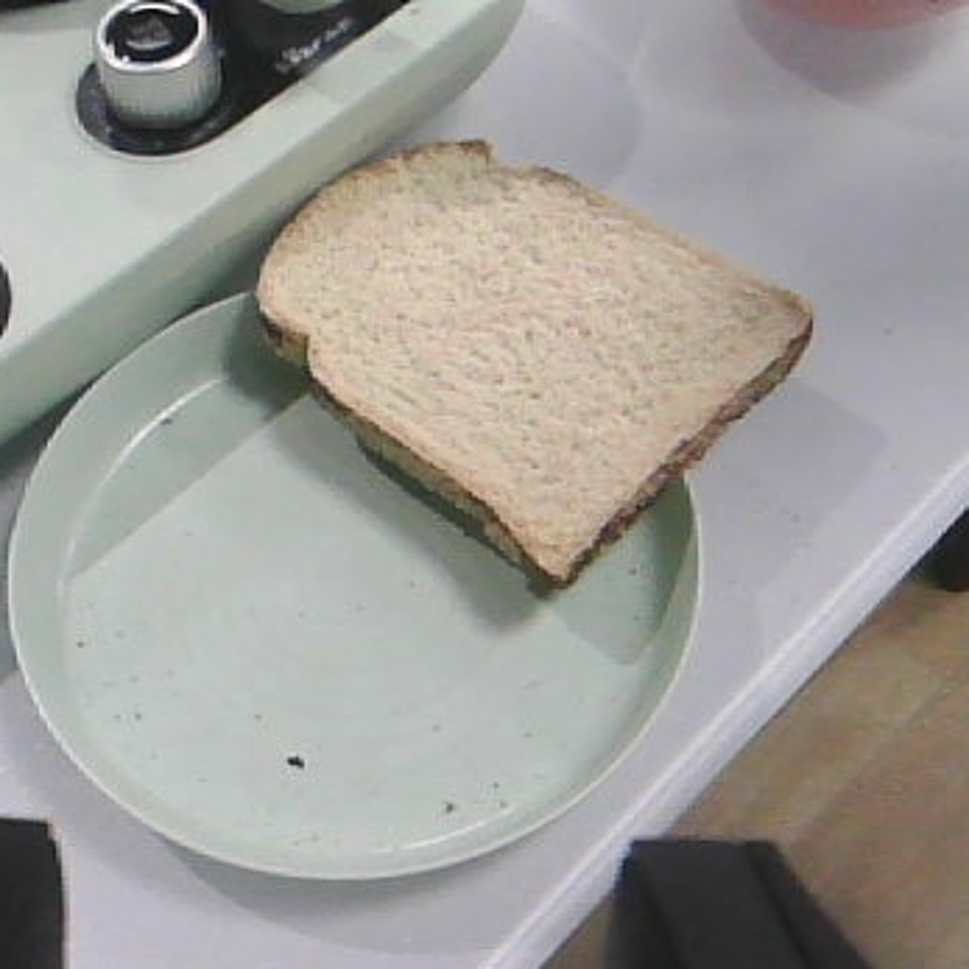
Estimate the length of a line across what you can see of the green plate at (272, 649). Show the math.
Real size ≈ 17.6 cm
Edges: (26, 489), (626, 748)
Size in pixels = √((626 − 26)² + (748 − 489)²) = 654 px
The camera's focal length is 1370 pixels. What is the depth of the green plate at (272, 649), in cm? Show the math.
Depth = focal length × real size ÷ size in pixels = 1370 × 17.6 ÷ 654 = 36.9 cm
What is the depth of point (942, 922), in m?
1.07
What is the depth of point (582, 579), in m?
0.38
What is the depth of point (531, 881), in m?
0.34
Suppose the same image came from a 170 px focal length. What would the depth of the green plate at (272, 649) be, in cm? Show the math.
Depth = focal length × real size ÷ size in pixels = 170 × 17.6 ÷ 654 = 4.6 cm
